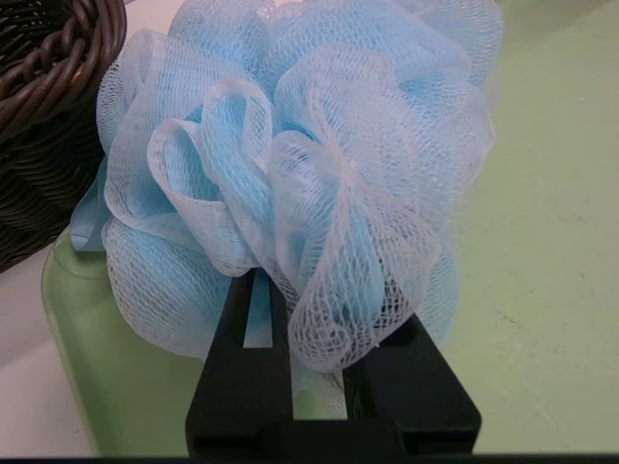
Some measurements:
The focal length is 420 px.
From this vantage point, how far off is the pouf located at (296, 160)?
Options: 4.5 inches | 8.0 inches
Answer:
4.5 inches
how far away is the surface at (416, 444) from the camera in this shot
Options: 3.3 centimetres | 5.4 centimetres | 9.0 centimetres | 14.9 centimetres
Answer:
9.0 centimetres
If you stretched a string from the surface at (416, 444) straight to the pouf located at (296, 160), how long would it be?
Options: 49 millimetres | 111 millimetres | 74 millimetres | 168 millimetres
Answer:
74 millimetres
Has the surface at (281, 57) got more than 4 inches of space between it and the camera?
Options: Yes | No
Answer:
Yes
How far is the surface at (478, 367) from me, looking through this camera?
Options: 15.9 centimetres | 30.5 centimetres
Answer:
15.9 centimetres
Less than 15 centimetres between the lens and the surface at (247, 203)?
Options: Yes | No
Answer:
Yes
